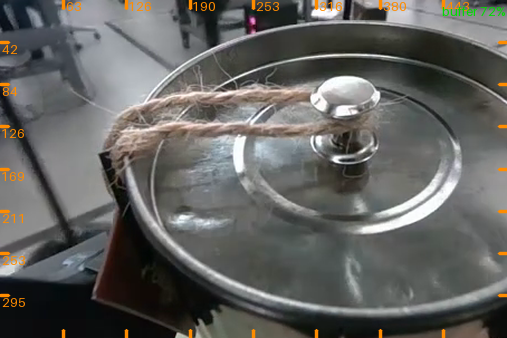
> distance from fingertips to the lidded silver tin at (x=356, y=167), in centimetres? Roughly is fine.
2 centimeters.
